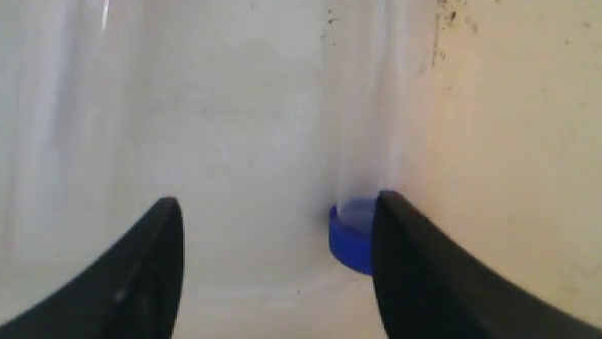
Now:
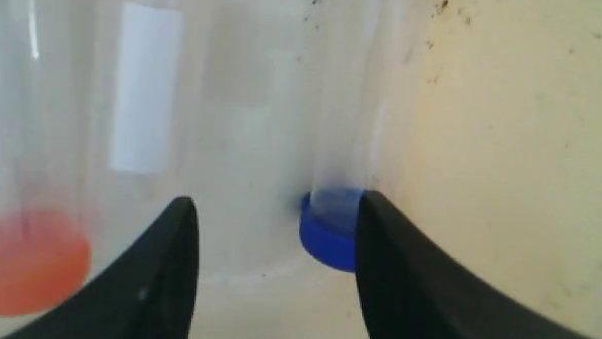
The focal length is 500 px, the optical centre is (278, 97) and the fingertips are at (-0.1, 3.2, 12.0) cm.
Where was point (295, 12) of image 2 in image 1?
[312, 34]
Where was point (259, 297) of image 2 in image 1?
[291, 312]
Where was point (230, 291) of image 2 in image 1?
[264, 305]
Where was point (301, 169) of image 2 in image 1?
[327, 182]
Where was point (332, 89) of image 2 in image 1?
[350, 102]
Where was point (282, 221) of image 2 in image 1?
[312, 233]
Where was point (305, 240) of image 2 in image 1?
[335, 250]
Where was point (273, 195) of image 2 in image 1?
[301, 209]
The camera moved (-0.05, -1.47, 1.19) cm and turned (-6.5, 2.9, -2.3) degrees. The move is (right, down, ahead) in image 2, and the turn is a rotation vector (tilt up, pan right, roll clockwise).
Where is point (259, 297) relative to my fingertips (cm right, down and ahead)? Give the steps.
Match in image 1: (291, 312)
Lens distortion: small
Without the rotation = (291, 312) rotated by (6.5, -2.9, 2.3) degrees = (258, 248)
Shift in y = 248 − 297 = -49 px
Pixels from centre = 248 − 97 = 151 px
Depth = (focal length × move down − pixels from centre × move ahead) / shift = (500 × (-1.47) − 151 × 1.19) / (-49) = (-735 − 179.69) / (-49) = -914.69 / (-49) = 18.7 cm
Right of the camera = (x − centre x) × depth / focal length = (259 − 278) × 18.7 / 500 = -0.7 cm
Down from the camera = (y − centre y) × depth / focal length = (297 − 97) × 18.7 / 500 = 7.5 cm
From the fingertips = (right, down, depth) − fingertips = (-0.7, 7.5, 18.7) − (-0.1, 3.2, 12.0) = (-0.6, 4.3, 6.7) cm
Between the fingers? no
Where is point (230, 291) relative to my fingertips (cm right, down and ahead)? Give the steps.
Match in image 1: (264, 305)
Lens distortion: small
Without the rotation = (264, 305) rotated by (6.5, -2.9, 2.3) degrees = (233, 241)
Shift in y = 241 − 291 = -50 px
Pixels from centre = 241 − 97 = 144 px
Depth = (focal length × move down − pixels from centre × move ahead) / shift = (500 × (-1.47) − 144 × 1.19) / (-50) = (-735 − 171.36) / (-50) = -906.36 / (-50) = 18.1 cm
Right of the camera = (x − centre x) × depth / focal length = (230 − 278) × 18.1 / 500 = -1.7 cm
Down from the camera = (y − centre y) × depth / focal length = (291 − 97) × 18.1 / 500 = 7.0 cm
From the fingertips = (right, down, depth) − fingertips = (-1.7, 7.0, 18.1) − (-0.1, 3.2, 12.0) = (-1.6, 3.8, 6.1) cm
Between the fingers? no
